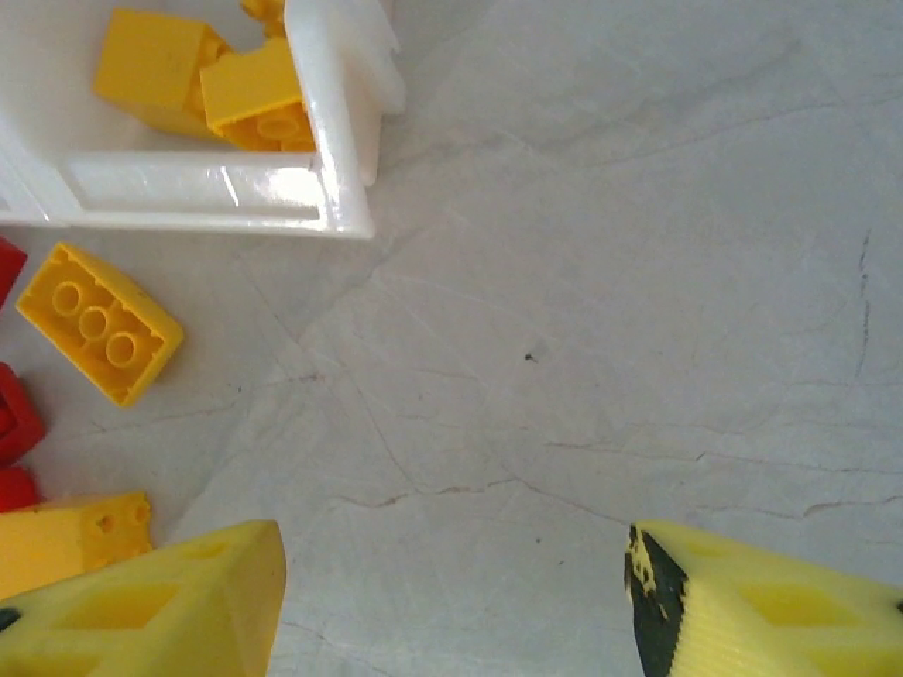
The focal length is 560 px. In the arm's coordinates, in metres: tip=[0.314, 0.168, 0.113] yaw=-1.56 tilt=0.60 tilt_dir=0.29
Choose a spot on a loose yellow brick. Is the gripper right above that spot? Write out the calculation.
Loose yellow brick: pixel (98, 322)
Where the gripper would land: (507, 473)
Gap right in the image ≈ -0.151 m
Gap up in the image ≈ 0.057 m
Image right, in the arm's axes = (cos(yaw), sin(yaw)) = (cos(-1.56), sin(-1.56)) = (0.011, -1.000)
Image up, in the arm's axes = (-sin(yaw), cos(yaw)) = (1.000, 0.011)
Move = gap right · image right + gap up · image up = -0.151 · (0.011, -1.000) + 0.057 · (1.000, 0.011) = (0.055, 0.152) m
Target = tip + move = (0.314, 0.168) + (0.055, 0.152) = (0.369, 0.320) m
Distance to move = √(0.055² + 0.152²) = 0.162 m
Lined up (within 0.02 m)? 0.162 ≥ 0.02, so no
